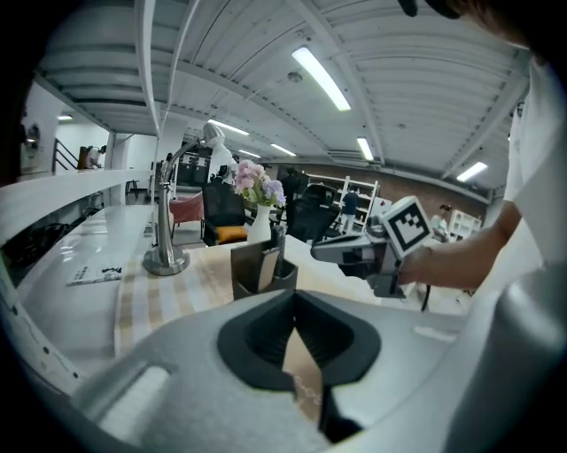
The depth of the holder at pixel (258,264) is 0.22 m.
The spot at pixel (282,108) lies at a distance from the holder at pixel (258,264) of about 3.56 m.
The range offset of the spot at pixel (282,108) beyond the spot at pixel (305,191) is 1.38 m.
Along the depth axis, the spot at pixel (401,165) lies beyond the spot at pixel (246,189) by 2.92 m.
